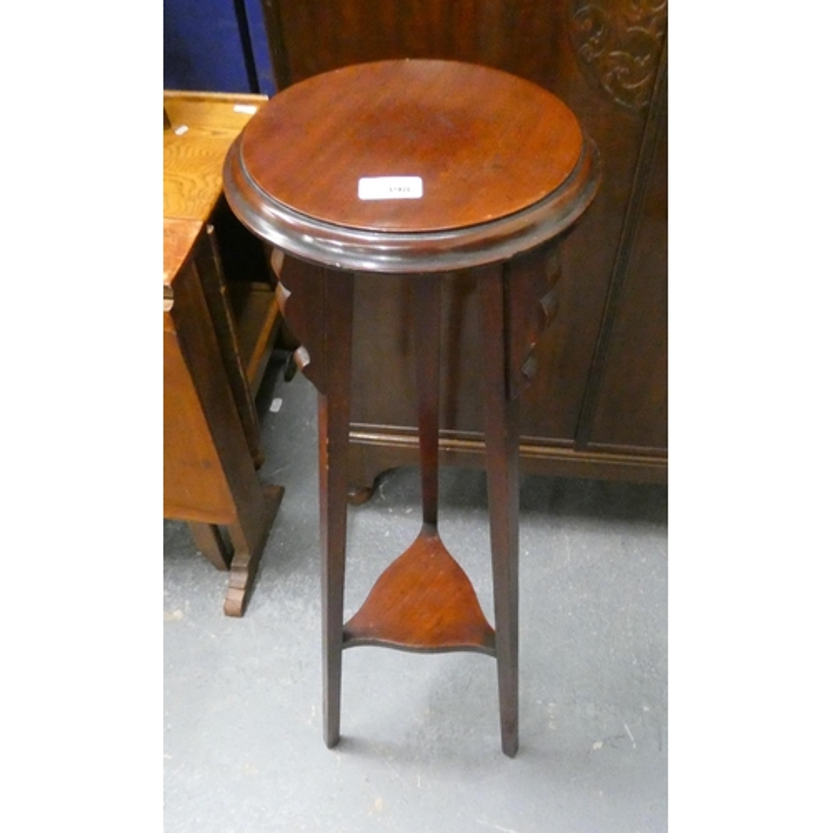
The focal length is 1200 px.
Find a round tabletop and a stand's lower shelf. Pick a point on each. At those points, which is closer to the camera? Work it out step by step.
Round tabletop: pixel (412, 167), depth ≈ 109.9 cm
Stand's lower shelf: pixel (422, 605), depth ≈ 161.6 cm
Comparison: 109.9 < 161.6
Closer: round tabletop
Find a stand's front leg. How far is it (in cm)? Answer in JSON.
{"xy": [502, 493], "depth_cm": 128.8}
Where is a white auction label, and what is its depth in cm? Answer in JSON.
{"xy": [390, 187], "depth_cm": 108.0}
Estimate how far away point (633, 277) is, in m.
1.592
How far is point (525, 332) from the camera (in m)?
1.166
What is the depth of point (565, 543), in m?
1.989
